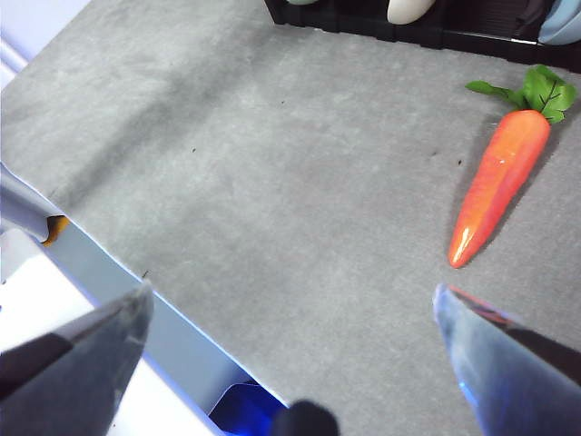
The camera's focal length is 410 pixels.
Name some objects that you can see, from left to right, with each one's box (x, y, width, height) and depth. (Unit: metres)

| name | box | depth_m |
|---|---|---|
| black plastic crate | [265, 0, 316, 73] | 0.413 |
| orange toy carrot | [448, 65, 128, 203] | 0.321 |

